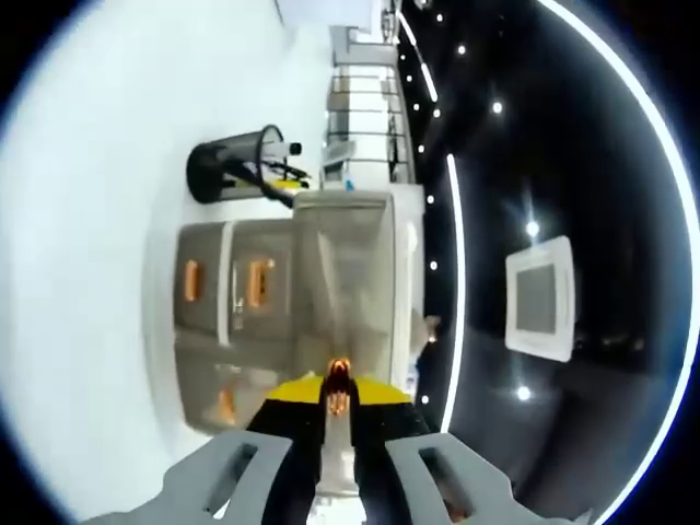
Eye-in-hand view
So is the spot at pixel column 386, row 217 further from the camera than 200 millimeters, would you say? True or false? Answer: false
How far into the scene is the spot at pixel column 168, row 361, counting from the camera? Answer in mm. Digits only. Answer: 169
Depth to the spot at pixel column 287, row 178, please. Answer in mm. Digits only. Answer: 264
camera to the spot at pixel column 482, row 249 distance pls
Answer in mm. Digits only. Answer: 2777
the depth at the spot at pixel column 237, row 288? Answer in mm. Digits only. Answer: 177
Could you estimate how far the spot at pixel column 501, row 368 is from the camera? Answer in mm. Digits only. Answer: 2304
